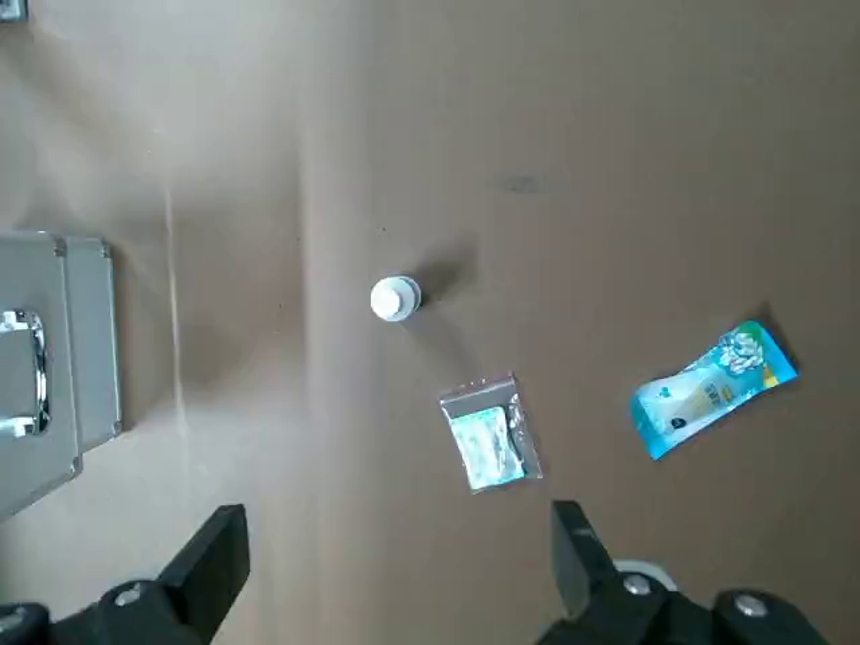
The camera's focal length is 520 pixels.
Do you know how far the fingertips are from the small white bottle (millimeters)?
357 millimetres.
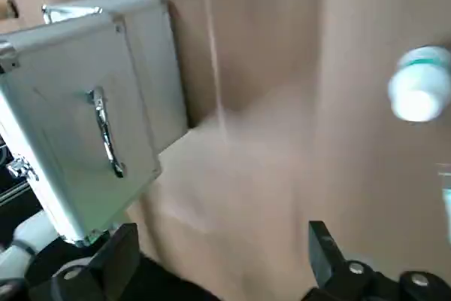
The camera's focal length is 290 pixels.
Do you know how far the fingertips are from the chrome handle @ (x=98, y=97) (millimeters)?
259 millimetres.
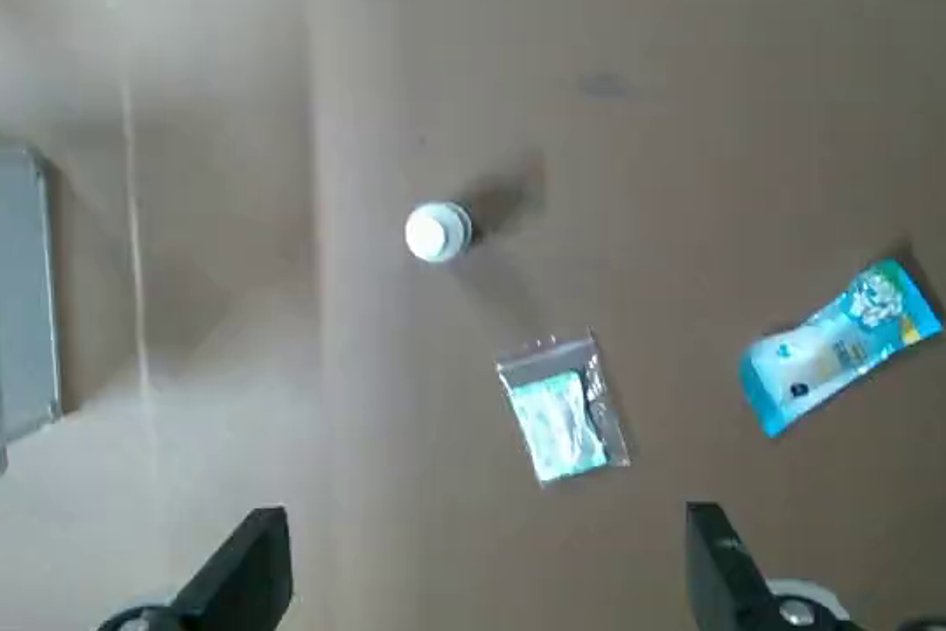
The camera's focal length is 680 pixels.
Do you know how far the fingertips are from the small white bottle (millimeters)?
359 millimetres.
